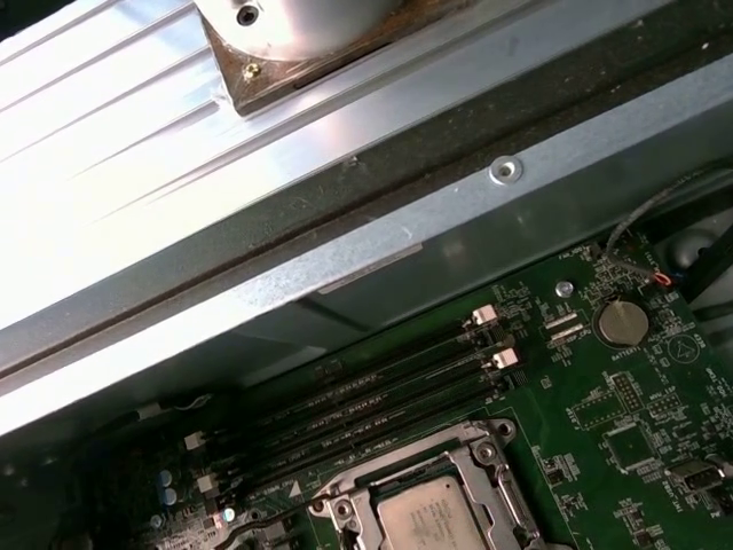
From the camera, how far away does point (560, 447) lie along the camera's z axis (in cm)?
18.6

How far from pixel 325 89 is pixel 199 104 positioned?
0.239 feet

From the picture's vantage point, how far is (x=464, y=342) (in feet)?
0.640

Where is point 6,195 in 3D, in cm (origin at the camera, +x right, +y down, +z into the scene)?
(-21.7, -5.1, 27.1)

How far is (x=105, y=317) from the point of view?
8.5cm

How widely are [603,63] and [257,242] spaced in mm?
67

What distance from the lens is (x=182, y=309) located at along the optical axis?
82 mm

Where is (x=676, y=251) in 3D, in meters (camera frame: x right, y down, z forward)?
(0.129, -0.012, 0.189)

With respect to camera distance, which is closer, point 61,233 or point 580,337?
point 580,337

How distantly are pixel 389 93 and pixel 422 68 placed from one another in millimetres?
21

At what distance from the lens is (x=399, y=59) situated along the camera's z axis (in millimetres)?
236

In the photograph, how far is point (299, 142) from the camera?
243 mm

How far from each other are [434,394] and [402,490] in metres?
0.042

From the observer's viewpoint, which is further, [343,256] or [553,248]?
[553,248]

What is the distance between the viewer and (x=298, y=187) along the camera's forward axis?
0.082m

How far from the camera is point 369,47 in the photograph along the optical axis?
0.234 meters

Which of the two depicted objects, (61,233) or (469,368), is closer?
(469,368)
